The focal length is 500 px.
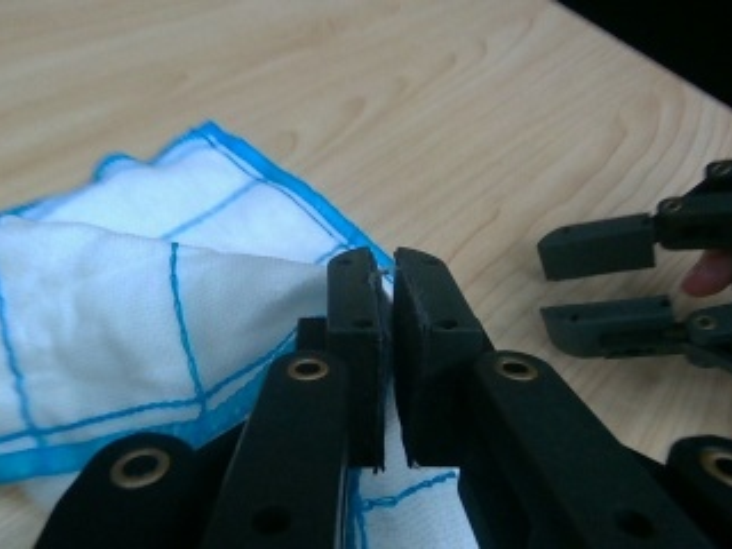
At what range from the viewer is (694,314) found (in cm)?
16.0

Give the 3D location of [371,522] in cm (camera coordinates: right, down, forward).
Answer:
(0.1, 7.1, 14.2)

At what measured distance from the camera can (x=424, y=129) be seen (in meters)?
0.264

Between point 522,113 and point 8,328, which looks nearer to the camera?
point 8,328

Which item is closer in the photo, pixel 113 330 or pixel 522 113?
pixel 113 330

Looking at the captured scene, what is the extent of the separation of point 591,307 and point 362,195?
0.105m

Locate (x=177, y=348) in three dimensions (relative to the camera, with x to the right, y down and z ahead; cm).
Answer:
(-5.7, 2.2, 14.6)

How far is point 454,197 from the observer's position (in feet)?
0.786

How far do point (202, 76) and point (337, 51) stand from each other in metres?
0.082

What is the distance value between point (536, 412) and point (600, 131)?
0.283m

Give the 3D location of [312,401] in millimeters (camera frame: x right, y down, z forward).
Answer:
(-7, 17, 65)

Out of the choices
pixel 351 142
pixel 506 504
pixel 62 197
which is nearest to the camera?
pixel 506 504

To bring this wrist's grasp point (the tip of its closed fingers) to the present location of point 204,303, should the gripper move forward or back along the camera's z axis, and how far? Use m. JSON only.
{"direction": "forward", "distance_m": 0.035}

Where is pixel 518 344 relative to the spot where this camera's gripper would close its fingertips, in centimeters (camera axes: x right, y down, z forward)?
(5.7, 2.0, 8.7)

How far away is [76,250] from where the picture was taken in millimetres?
153

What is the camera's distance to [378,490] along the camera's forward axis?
0.149m

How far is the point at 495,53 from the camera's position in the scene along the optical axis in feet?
1.062

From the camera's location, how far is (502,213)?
24.1 cm

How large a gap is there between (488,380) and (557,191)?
0.214m

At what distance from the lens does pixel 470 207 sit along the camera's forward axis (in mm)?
239

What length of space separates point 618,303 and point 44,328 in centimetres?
18.4

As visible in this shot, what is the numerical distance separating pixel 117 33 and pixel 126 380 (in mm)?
204

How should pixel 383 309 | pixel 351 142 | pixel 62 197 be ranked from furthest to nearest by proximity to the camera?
pixel 351 142
pixel 62 197
pixel 383 309

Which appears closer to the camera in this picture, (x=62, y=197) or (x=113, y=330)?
(x=113, y=330)

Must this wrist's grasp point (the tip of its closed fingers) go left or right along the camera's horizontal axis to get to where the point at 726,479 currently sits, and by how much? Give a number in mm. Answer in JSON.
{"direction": "right", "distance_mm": 37}

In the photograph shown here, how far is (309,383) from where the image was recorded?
0.069 meters

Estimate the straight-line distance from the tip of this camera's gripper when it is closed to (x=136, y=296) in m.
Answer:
0.081
